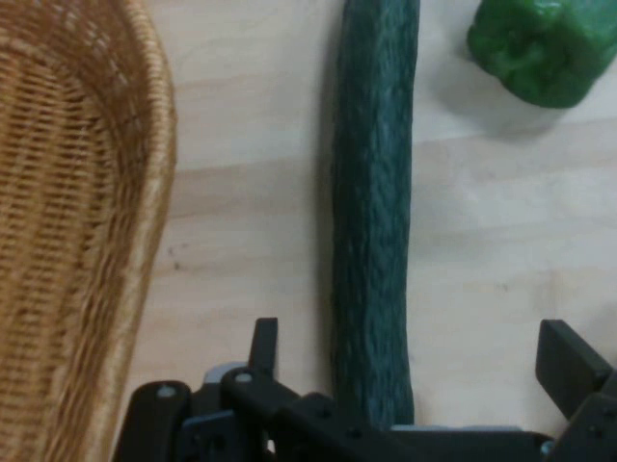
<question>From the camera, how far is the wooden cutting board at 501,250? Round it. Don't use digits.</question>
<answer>eleven inches</answer>
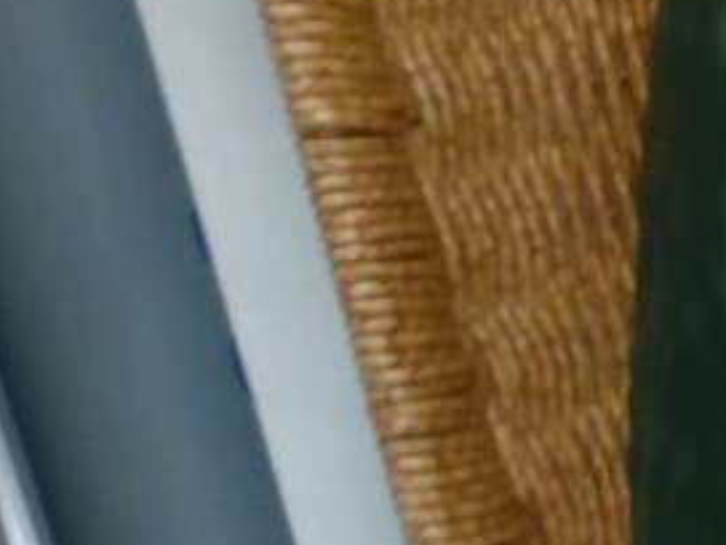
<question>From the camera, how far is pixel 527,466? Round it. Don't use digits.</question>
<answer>ten inches</answer>
